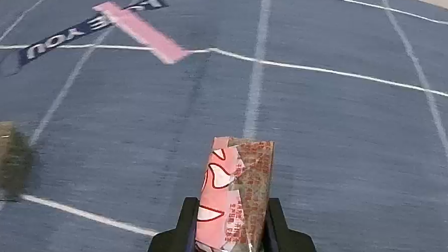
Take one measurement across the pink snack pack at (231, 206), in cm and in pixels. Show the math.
Real size ~ 2.3 cm
Edges: (199, 202), (265, 212)
Size in pixels = sqrt((265 - 199)**2 + (212 - 202)**2) = 67 px
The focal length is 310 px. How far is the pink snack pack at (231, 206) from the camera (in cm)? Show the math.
Distance from the camera = focal length * real size / size in pixels = 310 * 2.3 / 67 = 10.6 cm
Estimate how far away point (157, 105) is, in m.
0.179
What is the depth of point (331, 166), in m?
0.154
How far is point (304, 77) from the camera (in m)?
0.198
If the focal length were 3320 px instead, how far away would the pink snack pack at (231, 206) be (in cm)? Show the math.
Distance from the camera = focal length * real size / size in pixels = 3320 * 2.3 / 67 = 114.0 cm
